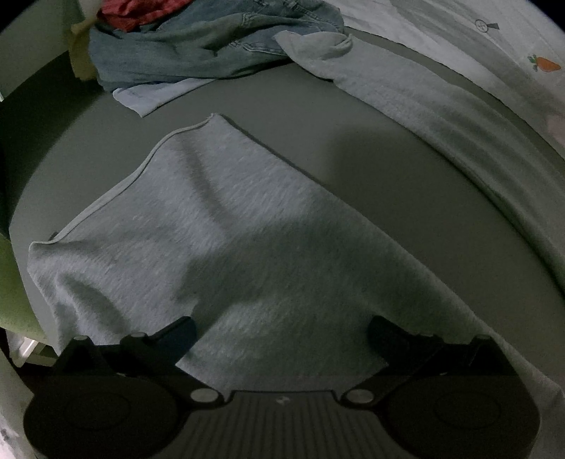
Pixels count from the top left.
Operator: What's the camera's distance to the spot at column 442, row 87?
A: 0.274 m
B: 0.766 m
C: 0.386 m
D: 0.544 m
Robot: A: 0.274 m
Operator: How far does the spot at column 436, row 204 lie from the point of view of this shot?
A: 0.307 m
B: 0.189 m
Robot: B: 0.189 m
Operator: I'd like to know how much farther the spot at column 428, row 71 is than the spot at column 332, row 220 from where the camera is.
A: 0.016 m
B: 0.059 m
C: 0.114 m
D: 0.031 m
Robot: C: 0.114 m
Operator: Please determine how far apart the spot at column 442, row 87 and the spot at column 428, row 71 are.
A: 0.084 m
B: 0.049 m
Robot: B: 0.049 m
Operator: Can you estimate how far the spot at column 436, row 204 is from the spot at column 348, row 375?
A: 0.153 m
B: 0.242 m
Robot: A: 0.153 m
